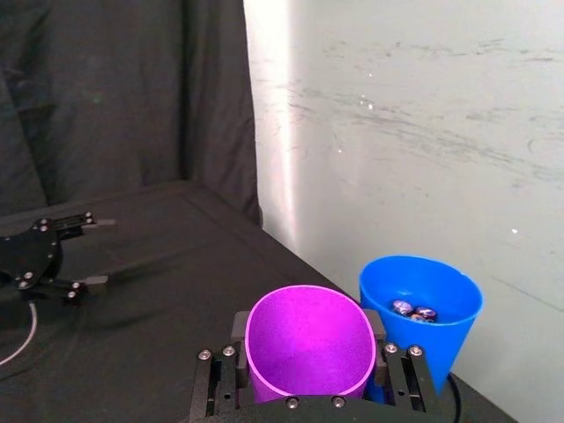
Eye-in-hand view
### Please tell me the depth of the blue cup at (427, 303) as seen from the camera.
21.1 cm.

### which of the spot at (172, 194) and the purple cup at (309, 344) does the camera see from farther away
The spot at (172, 194).

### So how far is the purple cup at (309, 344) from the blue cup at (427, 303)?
8.7 cm.

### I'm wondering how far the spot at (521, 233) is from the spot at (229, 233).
45.5 cm.

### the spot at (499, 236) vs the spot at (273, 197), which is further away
The spot at (273, 197).

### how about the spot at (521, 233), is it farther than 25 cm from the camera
Yes.

